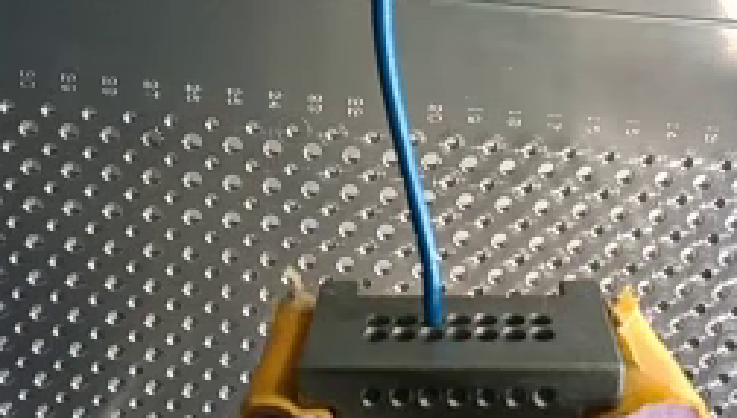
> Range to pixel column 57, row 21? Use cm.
Somewhere near 43.8 centimeters.
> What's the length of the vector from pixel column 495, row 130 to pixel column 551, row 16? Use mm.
~62 millimeters
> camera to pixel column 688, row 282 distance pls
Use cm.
Approximately 45.6 centimeters.
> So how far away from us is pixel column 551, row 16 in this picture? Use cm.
It's roughly 41.8 centimeters from the lens.
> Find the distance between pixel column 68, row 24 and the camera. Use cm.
Depth: 43.8 centimeters.
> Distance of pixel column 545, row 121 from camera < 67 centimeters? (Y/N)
Y
